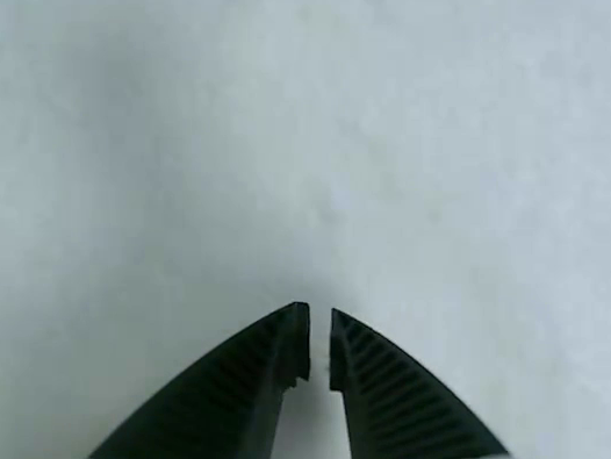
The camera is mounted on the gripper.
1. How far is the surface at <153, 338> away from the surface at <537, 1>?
roughly 16.0cm
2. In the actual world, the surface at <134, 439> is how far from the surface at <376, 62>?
roughly 12.9cm
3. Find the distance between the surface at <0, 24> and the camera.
roughly 17.7cm
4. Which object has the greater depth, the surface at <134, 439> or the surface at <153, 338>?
the surface at <153, 338>
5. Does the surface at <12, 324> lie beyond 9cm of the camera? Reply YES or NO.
YES
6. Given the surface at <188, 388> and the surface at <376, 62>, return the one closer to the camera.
the surface at <188, 388>
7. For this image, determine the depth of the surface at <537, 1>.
roughly 16.5cm
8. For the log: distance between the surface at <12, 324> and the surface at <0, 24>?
roughly 9.6cm
